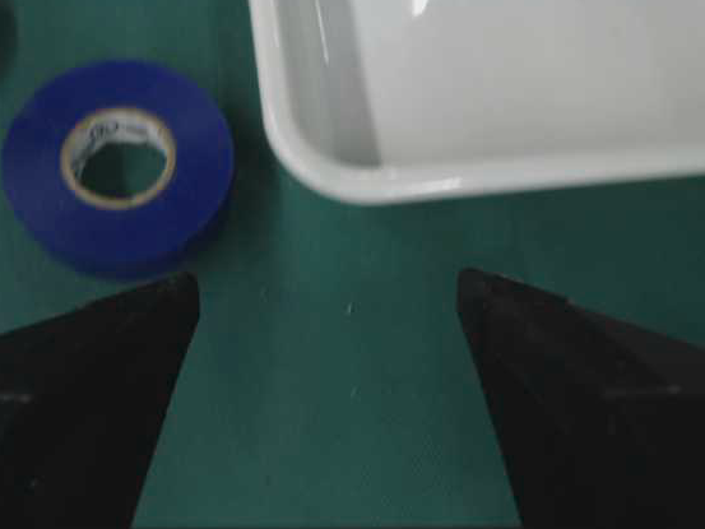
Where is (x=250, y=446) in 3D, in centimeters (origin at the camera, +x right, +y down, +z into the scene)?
(-3.2, 5.8, 26.1)

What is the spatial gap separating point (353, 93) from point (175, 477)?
0.492ft

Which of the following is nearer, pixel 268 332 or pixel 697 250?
pixel 268 332

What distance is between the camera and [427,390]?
0.27 m

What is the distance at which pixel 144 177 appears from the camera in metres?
0.29

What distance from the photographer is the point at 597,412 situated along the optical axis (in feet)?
0.29

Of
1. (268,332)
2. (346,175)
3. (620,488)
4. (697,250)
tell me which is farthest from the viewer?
(697,250)

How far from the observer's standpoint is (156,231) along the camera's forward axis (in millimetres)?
261

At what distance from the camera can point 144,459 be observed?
0.13 m

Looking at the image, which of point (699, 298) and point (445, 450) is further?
point (699, 298)

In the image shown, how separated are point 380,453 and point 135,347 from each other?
15.5 cm

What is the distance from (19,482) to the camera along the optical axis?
90 millimetres

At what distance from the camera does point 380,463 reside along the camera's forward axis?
0.26 meters

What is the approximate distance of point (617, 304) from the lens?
0.957 feet

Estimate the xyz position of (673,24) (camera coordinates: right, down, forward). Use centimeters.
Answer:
(12.9, -9.6, 33.4)

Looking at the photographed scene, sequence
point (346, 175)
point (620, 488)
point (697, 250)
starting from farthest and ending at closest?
point (697, 250) → point (346, 175) → point (620, 488)

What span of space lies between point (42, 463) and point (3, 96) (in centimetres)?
23.3

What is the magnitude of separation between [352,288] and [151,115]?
8.9 cm

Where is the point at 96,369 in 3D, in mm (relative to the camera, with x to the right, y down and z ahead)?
(-34, 14, 108)

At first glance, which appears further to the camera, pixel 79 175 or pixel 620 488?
pixel 79 175

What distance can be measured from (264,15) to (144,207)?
0.07 meters

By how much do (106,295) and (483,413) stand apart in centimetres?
13.0

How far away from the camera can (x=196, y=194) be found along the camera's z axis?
267 mm
